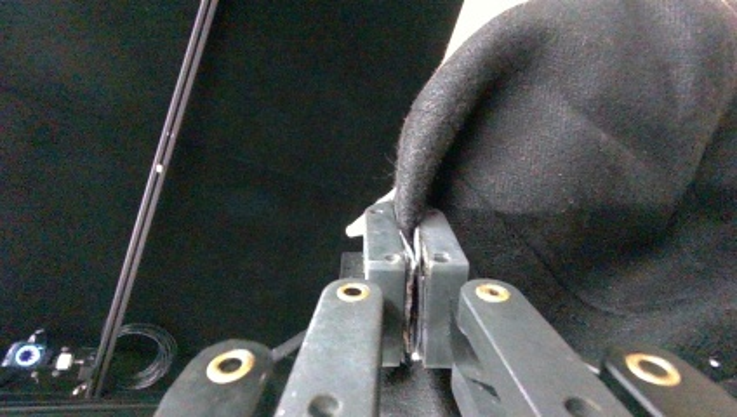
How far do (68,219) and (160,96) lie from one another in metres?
0.437

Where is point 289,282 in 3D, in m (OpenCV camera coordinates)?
(-0.292, 0.277, 1.408)

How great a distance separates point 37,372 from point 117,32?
98.4 cm

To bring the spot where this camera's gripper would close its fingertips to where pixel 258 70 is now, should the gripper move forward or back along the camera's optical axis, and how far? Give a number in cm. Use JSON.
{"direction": "forward", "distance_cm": 104.0}

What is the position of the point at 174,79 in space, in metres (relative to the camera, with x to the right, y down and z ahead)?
(-0.545, -0.364, 1.060)

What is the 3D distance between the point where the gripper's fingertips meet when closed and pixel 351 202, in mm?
1297

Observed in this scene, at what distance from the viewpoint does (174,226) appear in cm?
119.1

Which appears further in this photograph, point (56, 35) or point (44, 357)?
point (44, 357)

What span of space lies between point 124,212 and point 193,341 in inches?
20.51

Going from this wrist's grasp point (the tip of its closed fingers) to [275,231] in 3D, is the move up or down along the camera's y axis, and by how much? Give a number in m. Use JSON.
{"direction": "down", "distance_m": 0.078}

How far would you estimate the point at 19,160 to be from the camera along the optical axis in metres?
0.983

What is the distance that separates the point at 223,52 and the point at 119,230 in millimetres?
610

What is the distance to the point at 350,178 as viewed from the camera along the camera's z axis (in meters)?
1.375

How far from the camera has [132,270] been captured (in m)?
1.132

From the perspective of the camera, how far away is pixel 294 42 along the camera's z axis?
46.07 inches

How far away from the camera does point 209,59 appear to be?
109.1 centimetres

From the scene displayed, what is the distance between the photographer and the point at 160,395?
1.248 m

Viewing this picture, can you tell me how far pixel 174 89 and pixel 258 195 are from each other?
40.0cm

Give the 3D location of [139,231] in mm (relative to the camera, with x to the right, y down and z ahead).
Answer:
(-673, 71, 1111)

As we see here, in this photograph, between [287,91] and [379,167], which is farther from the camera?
[379,167]

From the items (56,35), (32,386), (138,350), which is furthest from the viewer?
(138,350)

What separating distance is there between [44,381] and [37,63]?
883mm

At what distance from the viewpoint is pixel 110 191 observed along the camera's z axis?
1080 millimetres

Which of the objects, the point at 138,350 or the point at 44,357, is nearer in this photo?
the point at 44,357

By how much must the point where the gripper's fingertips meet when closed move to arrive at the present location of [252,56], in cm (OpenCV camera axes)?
(-35.5, -46.4, 102.3)

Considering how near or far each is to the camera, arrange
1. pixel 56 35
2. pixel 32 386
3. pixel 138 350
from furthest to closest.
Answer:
pixel 138 350
pixel 32 386
pixel 56 35

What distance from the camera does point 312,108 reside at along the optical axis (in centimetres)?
125.0
